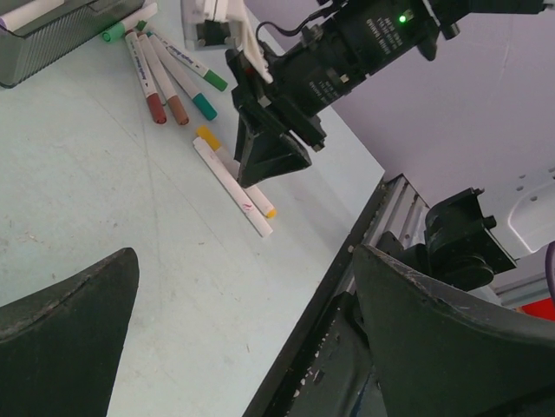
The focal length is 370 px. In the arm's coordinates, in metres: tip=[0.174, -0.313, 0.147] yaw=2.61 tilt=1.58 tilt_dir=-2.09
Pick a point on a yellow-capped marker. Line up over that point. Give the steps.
Yellow-capped marker: at (204, 132)
Where the gripper would land: (113, 352)
Gap right in the picture ≈ 0.038 m
Gap up in the picture ≈ 0.232 m
Picture right, in the arm's axes = (cos(yaw), sin(yaw)) = (cos(2.61), sin(2.61)) = (-0.862, 0.507)
Picture up, in the arm's axes = (-sin(yaw), cos(yaw)) = (-0.507, -0.862)
Move = gap right × picture right + gap up × picture up = 0.038 × (-0.862, 0.507) + 0.232 × (-0.507, -0.862) = (-0.150, -0.181) m
New position = tip + move = (0.174, -0.313) + (-0.150, -0.181) = (0.024, -0.494) m
Length of the move = √((-0.150)² + (-0.181)²) = 0.235 m
Lined up already (within 0.02 m)? 0.235 ≥ 0.02, so no
